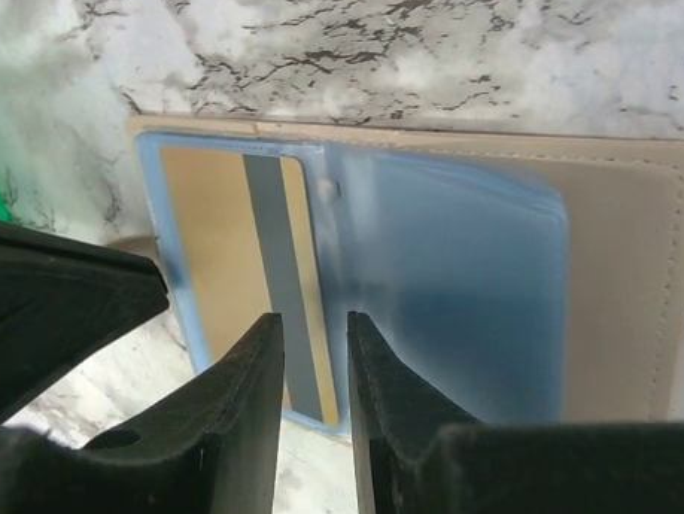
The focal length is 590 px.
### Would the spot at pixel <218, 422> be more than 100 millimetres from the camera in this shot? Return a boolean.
False

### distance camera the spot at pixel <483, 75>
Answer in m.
0.114 metres

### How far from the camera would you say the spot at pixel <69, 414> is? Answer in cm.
34.8 centimetres

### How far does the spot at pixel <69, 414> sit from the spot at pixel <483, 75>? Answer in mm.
329 millimetres

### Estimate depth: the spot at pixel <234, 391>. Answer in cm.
9.3 centimetres

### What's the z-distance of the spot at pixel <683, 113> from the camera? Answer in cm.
9.7 centimetres

